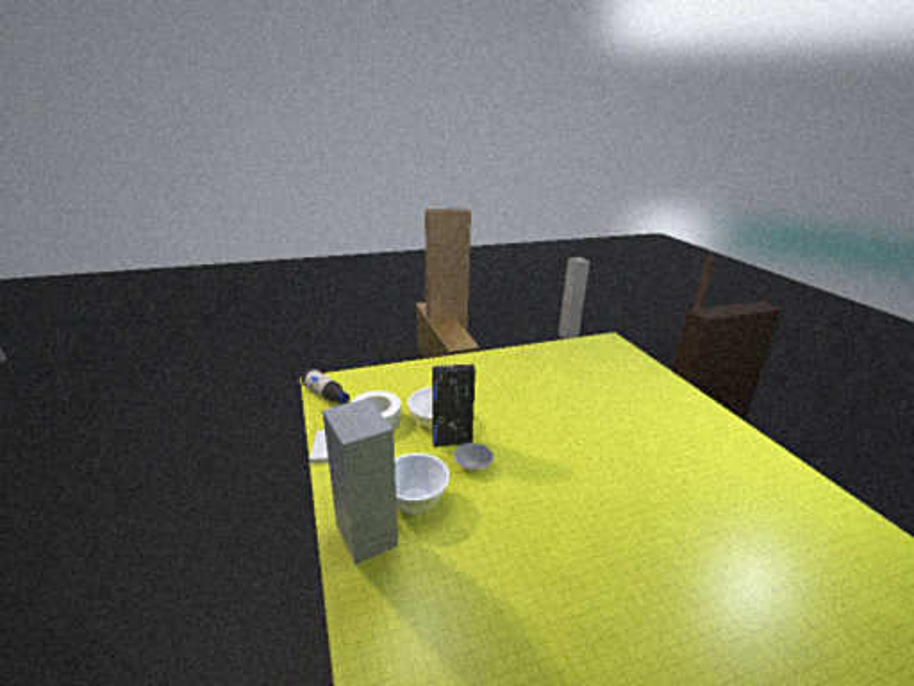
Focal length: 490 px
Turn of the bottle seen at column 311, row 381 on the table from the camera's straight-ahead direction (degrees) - 49 degrees
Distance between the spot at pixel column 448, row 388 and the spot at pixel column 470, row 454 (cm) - 15.5 cm
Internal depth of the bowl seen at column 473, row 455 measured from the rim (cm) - 1.9 cm
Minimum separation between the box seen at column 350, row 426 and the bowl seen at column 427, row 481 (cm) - 1.1 cm
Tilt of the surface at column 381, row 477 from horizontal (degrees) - 90 degrees
